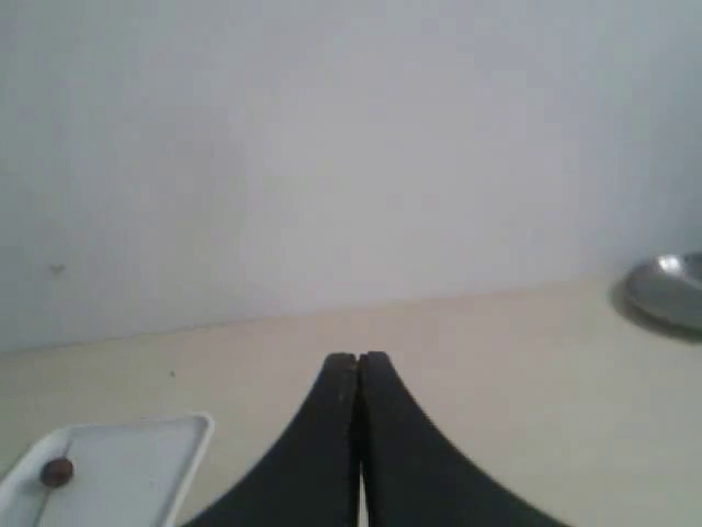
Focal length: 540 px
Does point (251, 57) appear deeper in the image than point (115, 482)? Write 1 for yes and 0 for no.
1
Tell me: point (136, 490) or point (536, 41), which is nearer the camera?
point (136, 490)
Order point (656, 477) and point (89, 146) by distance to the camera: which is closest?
point (656, 477)
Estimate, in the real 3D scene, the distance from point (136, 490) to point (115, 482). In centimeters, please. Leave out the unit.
2.8
